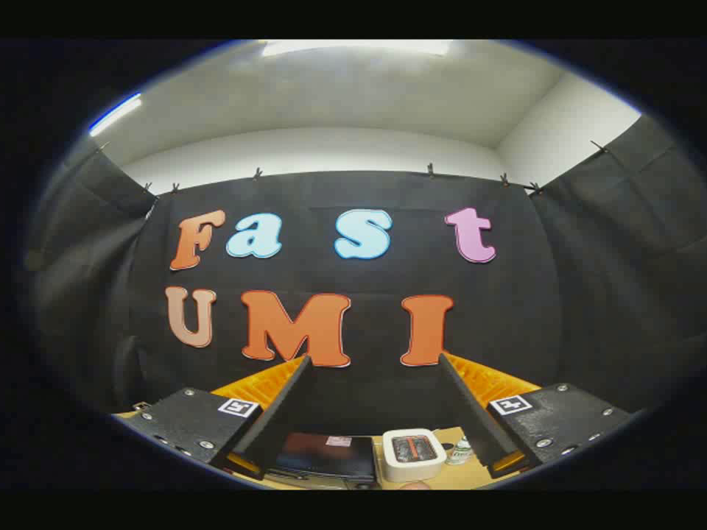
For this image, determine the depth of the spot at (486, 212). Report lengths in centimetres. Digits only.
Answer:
93.5
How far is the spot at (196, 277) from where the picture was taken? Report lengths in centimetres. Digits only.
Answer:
87.7
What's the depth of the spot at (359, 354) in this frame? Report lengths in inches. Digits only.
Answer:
29.4
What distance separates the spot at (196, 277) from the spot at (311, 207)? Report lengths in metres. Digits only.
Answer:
0.601
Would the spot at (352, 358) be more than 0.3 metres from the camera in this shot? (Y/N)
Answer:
Y
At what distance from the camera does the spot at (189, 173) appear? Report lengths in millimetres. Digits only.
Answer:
1853
